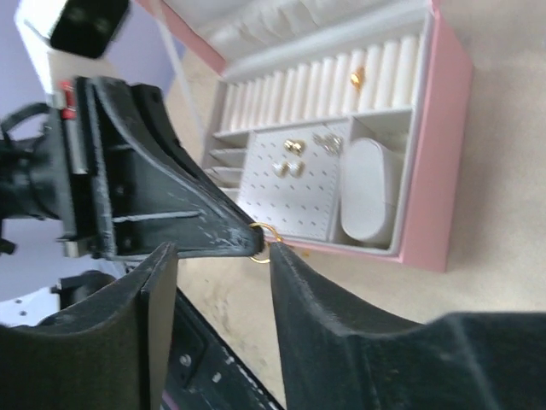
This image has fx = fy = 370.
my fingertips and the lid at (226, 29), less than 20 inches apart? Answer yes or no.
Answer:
Yes.
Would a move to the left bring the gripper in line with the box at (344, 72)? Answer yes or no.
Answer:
No.
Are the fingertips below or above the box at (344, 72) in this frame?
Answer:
Below.
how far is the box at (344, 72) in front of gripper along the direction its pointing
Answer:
~199 millimetres.
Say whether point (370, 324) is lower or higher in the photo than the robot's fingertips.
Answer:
Lower.
